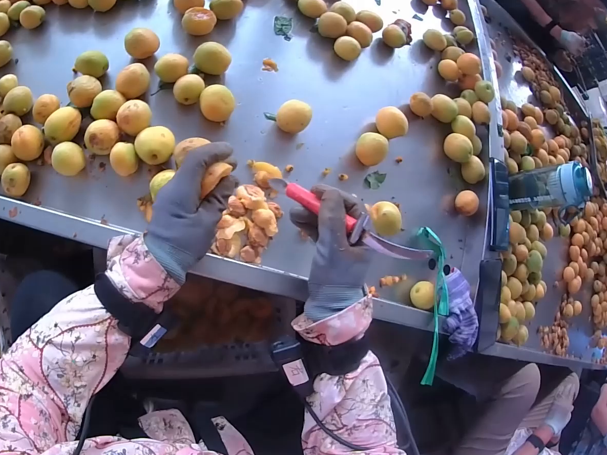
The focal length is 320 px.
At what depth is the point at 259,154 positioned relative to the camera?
1.402 feet

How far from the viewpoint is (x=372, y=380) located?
1.003ft

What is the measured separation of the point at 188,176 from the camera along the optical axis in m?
0.264

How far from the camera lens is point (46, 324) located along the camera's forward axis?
0.214m

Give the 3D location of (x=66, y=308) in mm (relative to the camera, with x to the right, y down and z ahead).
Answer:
(-221, 74, 229)

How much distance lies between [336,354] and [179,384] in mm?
648

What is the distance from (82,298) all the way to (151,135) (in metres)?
0.208

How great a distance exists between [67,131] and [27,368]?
29.2cm

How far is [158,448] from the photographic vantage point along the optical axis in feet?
0.770

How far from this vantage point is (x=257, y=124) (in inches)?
16.89

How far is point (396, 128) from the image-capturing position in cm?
46.0

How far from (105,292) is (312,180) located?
1.013ft

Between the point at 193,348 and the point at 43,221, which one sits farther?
the point at 193,348

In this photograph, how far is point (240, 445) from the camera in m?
0.364

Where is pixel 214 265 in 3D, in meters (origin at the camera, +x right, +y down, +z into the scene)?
(-0.100, 0.042, 0.346)

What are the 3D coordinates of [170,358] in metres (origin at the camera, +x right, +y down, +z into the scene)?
(-0.252, 0.254, 0.533)

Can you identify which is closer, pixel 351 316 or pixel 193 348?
pixel 351 316

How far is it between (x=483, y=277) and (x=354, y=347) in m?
0.319

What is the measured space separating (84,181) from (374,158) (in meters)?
0.407

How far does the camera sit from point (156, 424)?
13.15 inches
